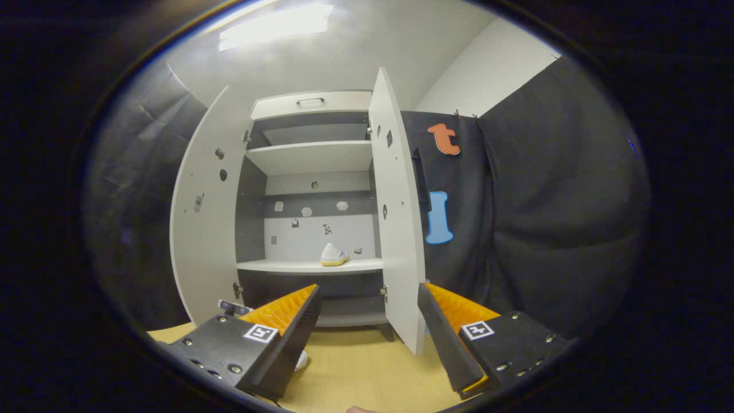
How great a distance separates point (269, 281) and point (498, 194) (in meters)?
1.40

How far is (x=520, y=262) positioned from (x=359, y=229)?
943 millimetres

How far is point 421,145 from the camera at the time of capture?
101.9 centimetres

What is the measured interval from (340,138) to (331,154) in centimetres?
21.7

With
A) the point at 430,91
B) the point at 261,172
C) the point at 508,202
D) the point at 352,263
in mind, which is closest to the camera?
the point at 352,263

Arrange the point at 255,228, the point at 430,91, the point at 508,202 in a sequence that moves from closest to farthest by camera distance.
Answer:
the point at 255,228 < the point at 508,202 < the point at 430,91

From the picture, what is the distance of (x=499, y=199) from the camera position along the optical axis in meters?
0.96

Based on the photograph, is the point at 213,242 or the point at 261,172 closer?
the point at 213,242

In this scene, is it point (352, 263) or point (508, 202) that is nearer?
point (352, 263)

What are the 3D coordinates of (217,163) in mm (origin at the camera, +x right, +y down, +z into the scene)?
(-426, -152, 373)

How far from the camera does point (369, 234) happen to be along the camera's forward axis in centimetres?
82.5

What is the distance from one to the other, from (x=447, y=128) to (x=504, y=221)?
0.79m

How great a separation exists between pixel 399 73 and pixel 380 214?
2132 mm

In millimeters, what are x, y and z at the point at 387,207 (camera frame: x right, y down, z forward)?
(46, -7, 428)

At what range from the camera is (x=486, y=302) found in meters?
0.90

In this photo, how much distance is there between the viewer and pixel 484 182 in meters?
1.00

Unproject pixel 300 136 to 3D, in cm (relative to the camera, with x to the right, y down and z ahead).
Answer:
(-32.3, -39.9, 76.7)

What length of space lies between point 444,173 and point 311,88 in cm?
195.5

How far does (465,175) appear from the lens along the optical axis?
1002 millimetres

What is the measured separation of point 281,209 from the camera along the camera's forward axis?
2.589ft

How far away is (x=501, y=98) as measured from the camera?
0.81 meters

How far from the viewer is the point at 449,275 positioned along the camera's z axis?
2.980ft
